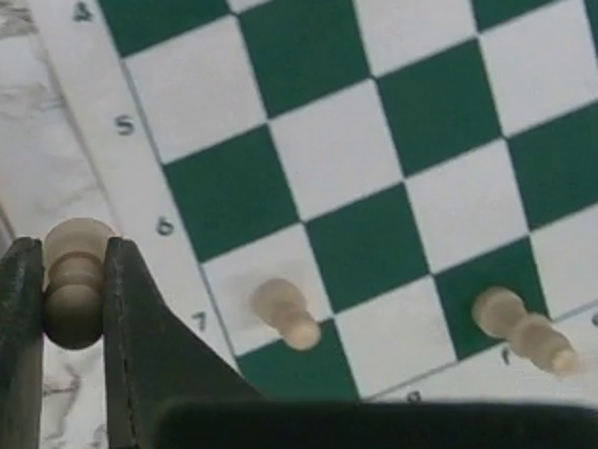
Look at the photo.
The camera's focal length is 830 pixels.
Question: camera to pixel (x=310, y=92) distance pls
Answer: Approx. 10.6 inches.

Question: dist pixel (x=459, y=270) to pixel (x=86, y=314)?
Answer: Approx. 8.0 inches.

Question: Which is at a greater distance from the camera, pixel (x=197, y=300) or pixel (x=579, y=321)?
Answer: Pixel (x=579, y=321).

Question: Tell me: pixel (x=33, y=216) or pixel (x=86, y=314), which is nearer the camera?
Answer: Pixel (x=86, y=314).

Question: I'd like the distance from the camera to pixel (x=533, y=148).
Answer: Approx. 11.9 inches.

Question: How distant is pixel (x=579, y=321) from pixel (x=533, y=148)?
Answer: Approx. 2.8 inches.

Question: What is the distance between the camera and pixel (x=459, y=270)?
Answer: Approx. 12.1 inches.

